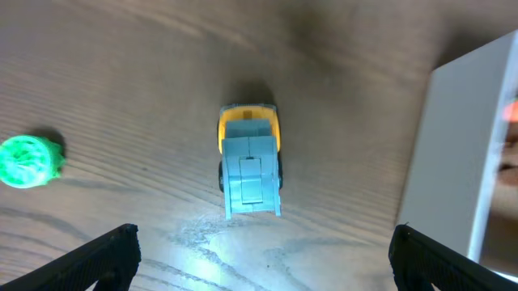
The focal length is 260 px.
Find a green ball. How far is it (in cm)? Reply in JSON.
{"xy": [29, 160], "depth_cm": 25.3}
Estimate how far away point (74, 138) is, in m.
0.282
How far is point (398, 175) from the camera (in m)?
0.291
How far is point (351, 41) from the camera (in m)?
0.296
